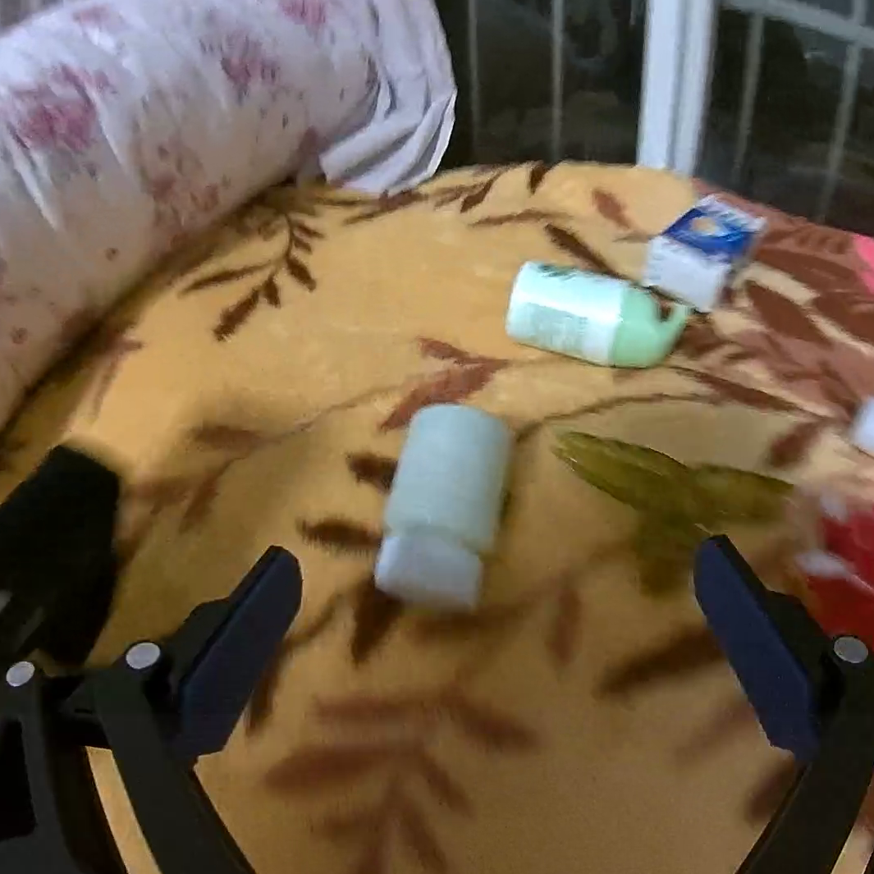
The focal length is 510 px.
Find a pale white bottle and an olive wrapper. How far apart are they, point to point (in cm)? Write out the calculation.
Pale white bottle: pixel (447, 498), depth ≈ 17.0 cm
Olive wrapper: pixel (673, 490), depth ≈ 18.5 cm
Difference across the image ≈ 8.5 cm
Depth difference = 18.5 − 17.0 = 1.5 cm
Distance = √(difference across the image² + depth difference²) = √(8.5² + 1.5²) = 8.6 cm
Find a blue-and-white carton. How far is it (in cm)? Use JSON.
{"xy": [706, 248], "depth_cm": 29.5}
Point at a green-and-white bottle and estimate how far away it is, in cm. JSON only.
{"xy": [587, 318], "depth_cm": 24.9}
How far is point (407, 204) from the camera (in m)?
0.42
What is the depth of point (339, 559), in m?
0.19
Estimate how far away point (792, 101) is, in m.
0.40
